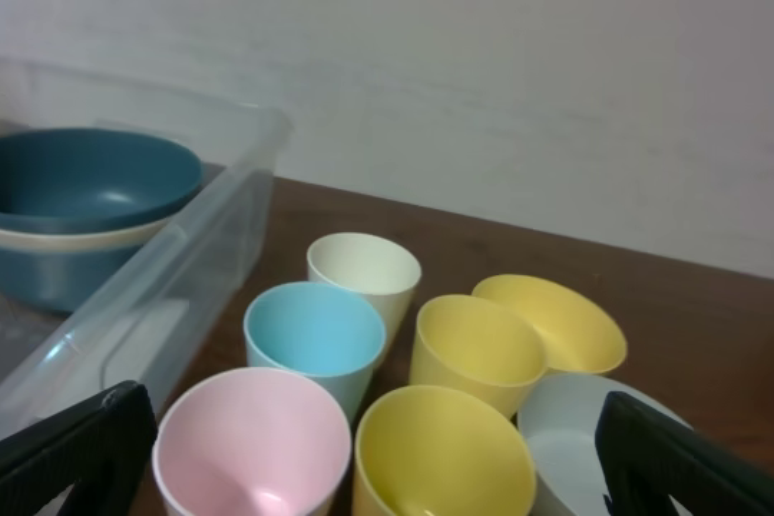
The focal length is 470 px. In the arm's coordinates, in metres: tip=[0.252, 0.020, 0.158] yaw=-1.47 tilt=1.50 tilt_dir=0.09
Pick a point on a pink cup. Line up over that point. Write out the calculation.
Pink cup: pixel (252, 442)
Where the gripper would land: below the image
Gap right in the image ≈ -0.045 m
Gap up in the image ≈ 0.094 m
Image right, in the arm's axes = (cos(yaw), sin(yaw)) = (cos(-1.47), sin(-1.47)) = (0.101, -0.995)
Image up, in the arm's axes = (-sin(yaw), cos(yaw)) = (0.995, 0.101)
Move = gap right × image right + gap up × image up = -0.045 × (0.101, -0.995) + 0.094 × (0.995, 0.101) = (0.089, 0.054) m
Target = tip + move = (0.252, 0.020) + (0.089, 0.054) = (0.341, 0.074) m
Length of the move = √(0.089² + 0.054²) = 0.104 m
Already lined up (within 0.02 m)? 0.104 ≥ 0.02, so no
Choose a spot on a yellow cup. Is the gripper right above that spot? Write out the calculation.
Yellow cup: pixel (479, 349)
Where the gripper would land: below the image
Gap right in the image ≈ 0.087 m
Gap up in the image ≈ 0.177 m
Image right, in the arm's axes = (cos(yaw), sin(yaw)) = (cos(-1.47), sin(-1.47)) = (0.101, -0.995)
Image up, in the arm's axes = (-sin(yaw), cos(yaw)) = (0.995, 0.101)
Move = gap right × image right + gap up × image up = 0.087 × (0.101, -0.995) + 0.177 × (0.995, 0.101) = (0.185, -0.069) m
Target = tip + move = (0.252, 0.020) + (0.185, -0.069) = (0.437, -0.049) m
Length of the move = √(0.185² + (-0.069)²) = 0.197 m
Lined up (within 0.02 m)? 0.197 ≥ 0.02, so no
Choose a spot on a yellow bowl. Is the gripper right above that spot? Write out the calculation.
Yellow bowl: pixel (581, 334)
Where the gripper would land: below the image
Gap right in the image ≈ 0.197 m
Gap up in the image ≈ 0.246 m
Image right, in the arm's axes = (cos(yaw), sin(yaw)) = (cos(-1.47), sin(-1.47)) = (0.101, -0.995)
Image up, in the arm's axes = (-sin(yaw), cos(yaw)) = (0.995, 0.101)
Move = gap right × image right + gap up × image up = 0.197 × (0.101, -0.995) + 0.246 × (0.995, 0.101) = (0.265, -0.171) m
Target = tip + move = (0.252, 0.020) + (0.265, -0.171) = (0.517, -0.151) m
Length of the move = √(0.265² + (-0.171)²) = 0.315 m
Lined up (within 0.02 m)? 0.315 ≥ 0.02, so no
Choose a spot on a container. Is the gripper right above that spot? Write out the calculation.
Container: pixel (135, 316)
Where the gripper would land: below the image
Gap right in the image ≈ -0.091 m
Gap up in the image ≈ 0.088 m
Image right, in the arm's axes = (cos(yaw), sin(yaw)) = (cos(-1.47), sin(-1.47)) = (0.101, -0.995)
Image up, in the arm's axes = (-sin(yaw), cos(yaw)) = (0.995, 0.101)
Move = gap right × image right + gap up × image up = -0.091 × (0.101, -0.995) + 0.088 × (0.995, 0.101) = (0.078, 0.099) m
Target = tip + move = (0.252, 0.020) + (0.078, 0.099) = (0.330, 0.119) m
Length of the move = √(0.078² + 0.099²) = 0.126 m
Lined up (within 0.02 m)? 0.126 ≥ 0.02, so no
